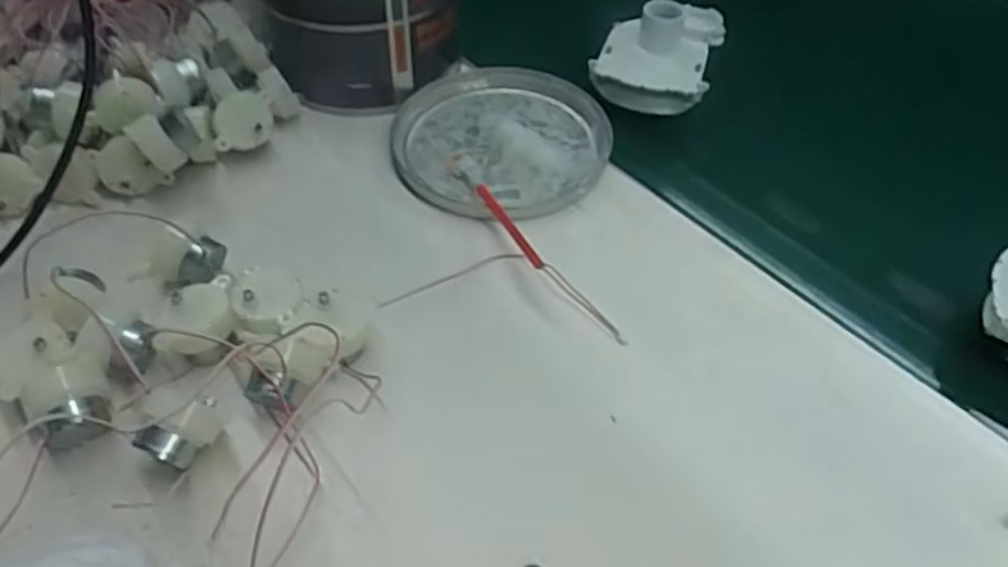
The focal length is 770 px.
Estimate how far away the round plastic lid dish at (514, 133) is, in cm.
46.8
